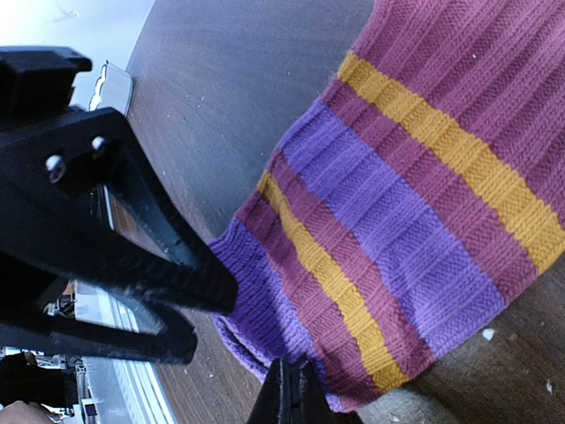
Query: Which is closer to the camera if you compare point column 38, row 237 and point column 334, row 277?
Result: point column 38, row 237
Query: Range to point column 146, row 148? Round it. Write numbers in words.
Result: twenty-five centimetres
Query: Can you estimate how far point column 176, row 34 is from point column 146, row 148? Round it. Write numbers in words.
Result: twelve centimetres
Query: Which one is deeper in the image, point column 206, row 227 or point column 305, row 183?
Result: point column 206, row 227
Query: Is point column 61, row 64 or point column 176, row 34 the nearer one?
Result: point column 61, row 64
